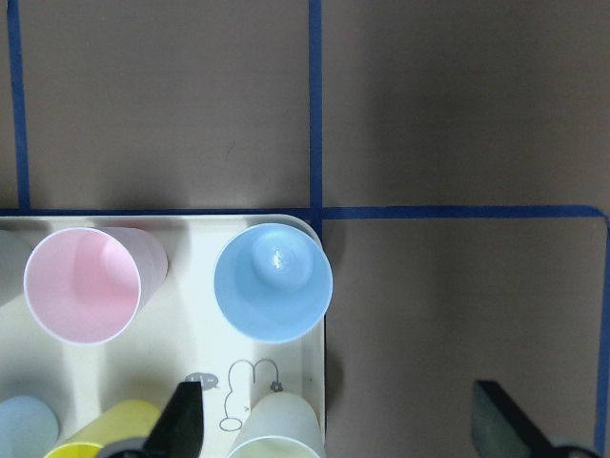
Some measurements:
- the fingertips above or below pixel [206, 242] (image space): Below.
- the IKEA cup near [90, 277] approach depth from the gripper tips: 0.171 meters.
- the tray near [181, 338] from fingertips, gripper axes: Left by 0.120 meters, then down by 0.056 meters, then forward by 0.205 meters.
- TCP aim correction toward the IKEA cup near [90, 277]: Left by 0.176 meters, then up by 0.003 meters.
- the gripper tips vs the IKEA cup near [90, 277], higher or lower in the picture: Lower.
